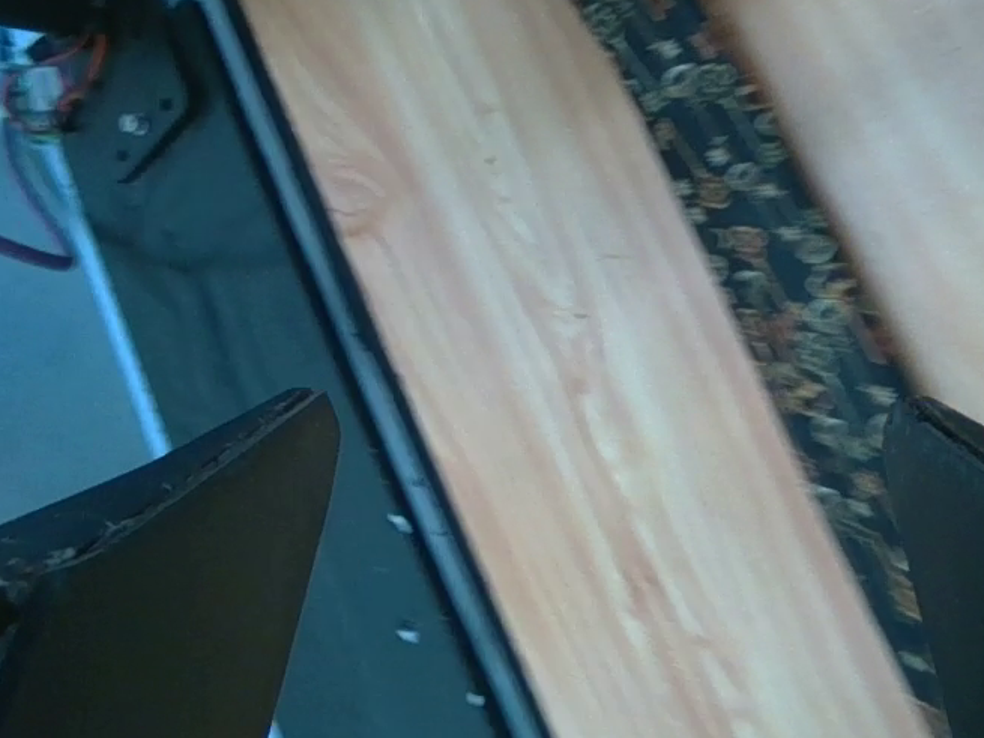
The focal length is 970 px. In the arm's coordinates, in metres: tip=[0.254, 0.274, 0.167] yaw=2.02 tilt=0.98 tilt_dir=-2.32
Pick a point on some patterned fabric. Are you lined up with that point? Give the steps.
Patterned fabric: at (805, 317)
Spot straight below the gripper: (852, 363)
Gap right in the image ≈ -0.014 m
Gap up in the image ≈ 0.012 m
Image right, in the arm's axes = (cos(yaw), sin(yaw)) = (cos(2.02), sin(2.02)) = (-0.434, 0.901)
Image up, in the arm's axes = (-sin(yaw), cos(yaw)) = (-0.901, -0.434)
Move = gap right * image right + gap up * image up = -0.014 * (-0.434, 0.901) + 0.012 * (-0.901, -0.434) = (-0.005, -0.018) m
Target = tip + move = (0.254, 0.274) + (-0.005, -0.018) = (0.249, 0.256) m
Distance to move = sqrt((-0.005)^2 + (-0.018)^2) = 0.019 m
Lined up (within 0.02 m)? 0.019 < 0.02, so yes
